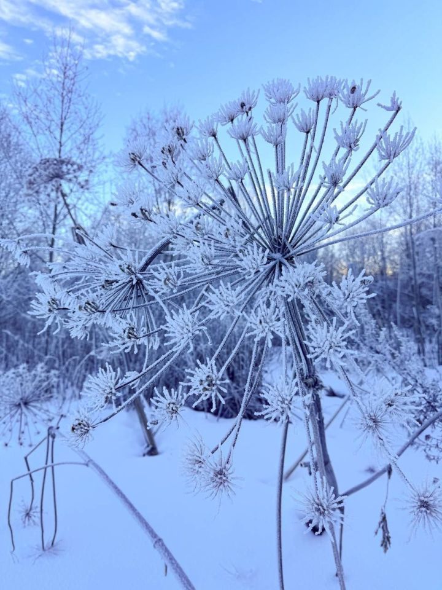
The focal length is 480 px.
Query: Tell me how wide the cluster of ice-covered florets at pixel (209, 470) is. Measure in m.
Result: 0.044
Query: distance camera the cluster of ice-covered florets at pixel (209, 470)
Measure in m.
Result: 0.418
